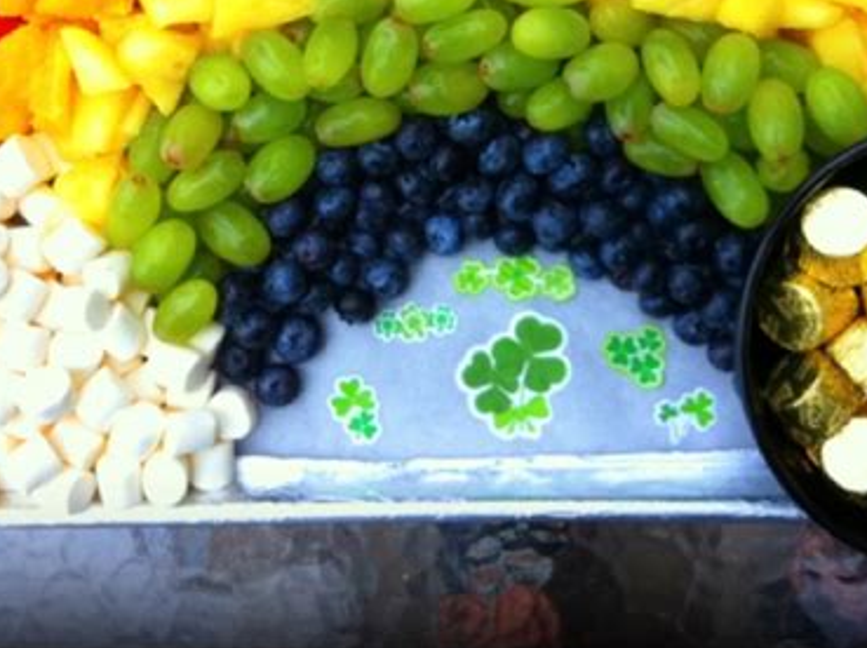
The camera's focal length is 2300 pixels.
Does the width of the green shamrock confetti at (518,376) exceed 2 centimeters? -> yes
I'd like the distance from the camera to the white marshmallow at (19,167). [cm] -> 69.8 centimeters
